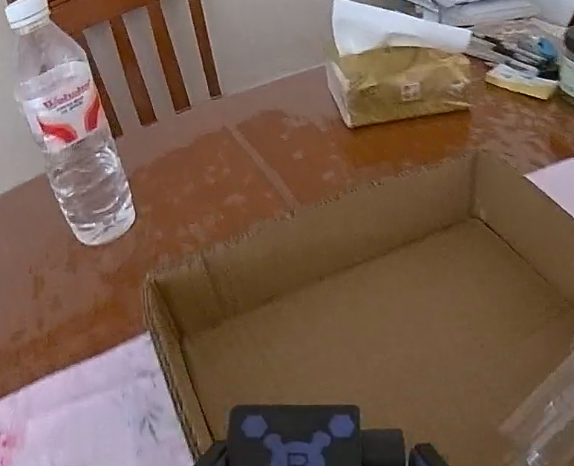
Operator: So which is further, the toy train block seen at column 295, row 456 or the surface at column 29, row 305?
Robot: That would be the surface at column 29, row 305.
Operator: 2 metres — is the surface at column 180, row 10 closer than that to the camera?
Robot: Yes
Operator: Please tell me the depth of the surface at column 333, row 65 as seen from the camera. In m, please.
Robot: That's 0.537 metres.
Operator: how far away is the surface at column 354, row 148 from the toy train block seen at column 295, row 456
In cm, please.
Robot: Looks like 41.3 centimetres.
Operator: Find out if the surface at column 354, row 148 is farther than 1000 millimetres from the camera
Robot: No
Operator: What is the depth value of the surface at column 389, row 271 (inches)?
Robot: Roughly 14.8 inches from the viewpoint.
